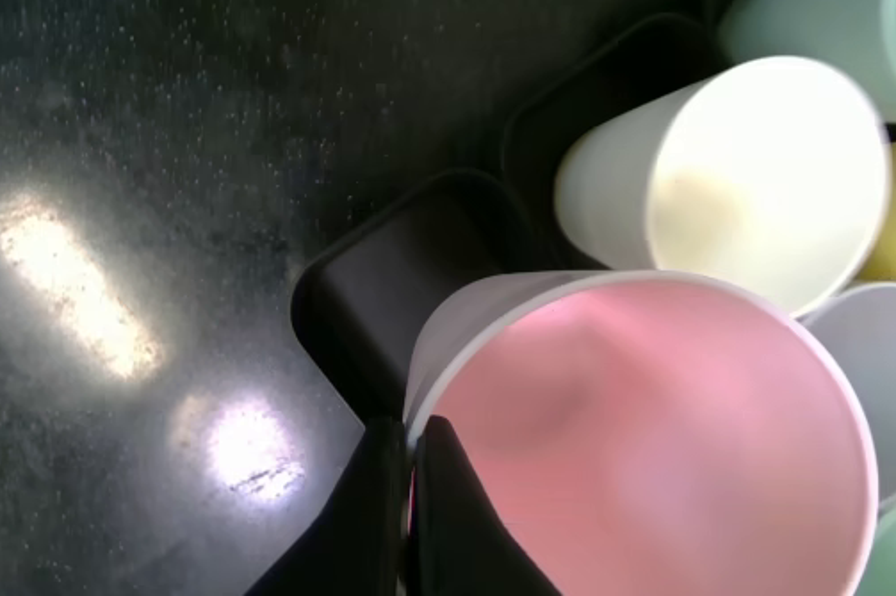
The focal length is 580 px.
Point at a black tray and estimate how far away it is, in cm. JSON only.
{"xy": [451, 237], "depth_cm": 22.9}
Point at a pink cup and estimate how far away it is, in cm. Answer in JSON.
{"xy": [649, 406], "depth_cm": 14.1}
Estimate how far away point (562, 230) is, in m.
0.227
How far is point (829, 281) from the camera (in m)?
0.167
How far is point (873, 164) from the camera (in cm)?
15.7
